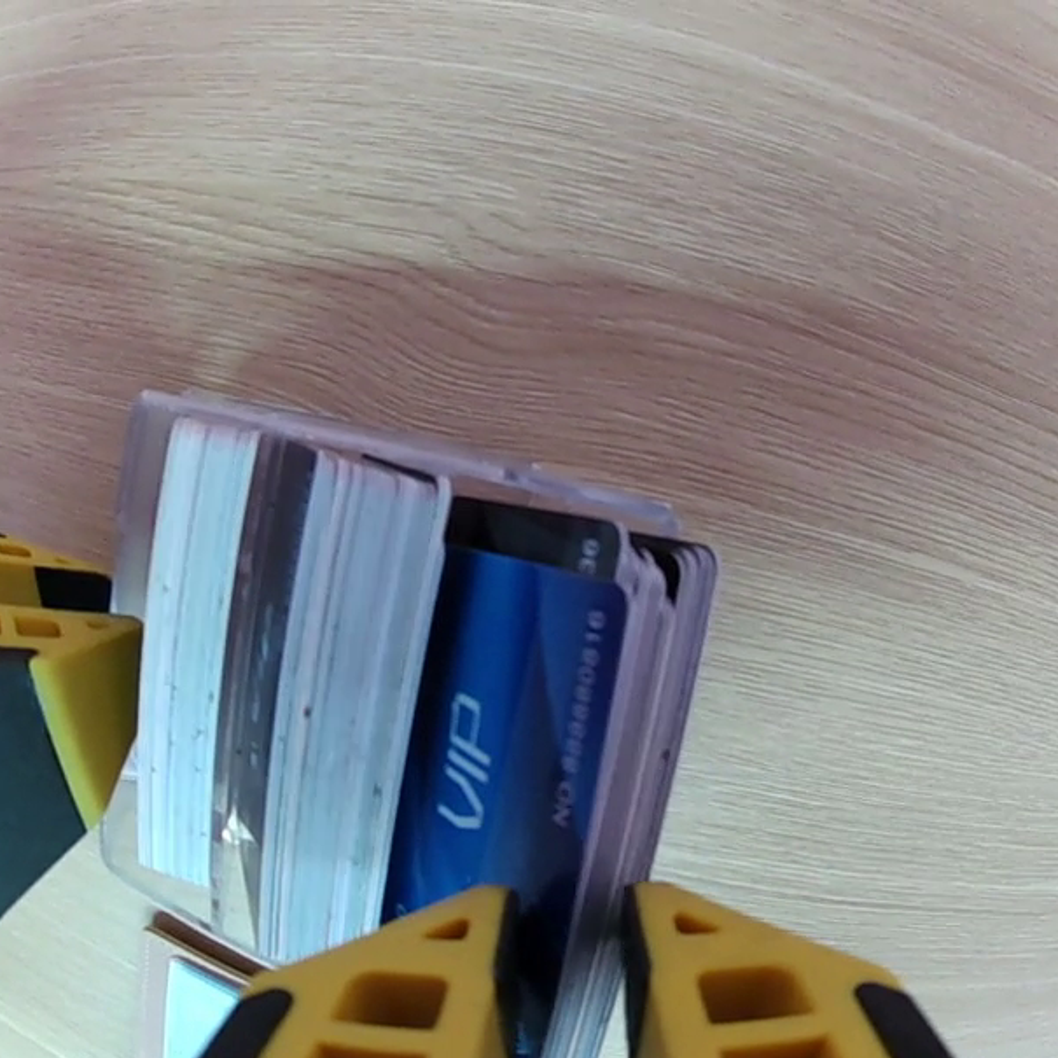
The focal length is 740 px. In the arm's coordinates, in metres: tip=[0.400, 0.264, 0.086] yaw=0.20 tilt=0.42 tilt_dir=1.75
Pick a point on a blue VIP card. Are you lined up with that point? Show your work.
Blue VIP card: pixel (515, 733)
Spot straight below the gripper: (582, 915)
Offset right in the picture ≈ -0.008 m
Offset up in the picture ≈ 0.026 m
Picture right, in the arm's axes = (cos(yaw), sin(yaw)) = (cos(0.20), sin(0.20)) = (0.980, 0.199)
Picture up, in the arm's axes = (-sin(yaw), cos(yaw)) = (-0.199, 0.980)
Move = offset right × picture right + offset up × picture up = -0.008 × (0.980, 0.199) + 0.026 × (-0.199, 0.980) = (-0.013, 0.024) m
Target = tip + move = (0.400, 0.264) + (-0.013, 0.024) = (0.387, 0.288) m
Length of the move = √((-0.013)² + 0.024²) = 0.027 m
Lined up (within 0.02 m)? 0.027 ≥ 0.02, so no
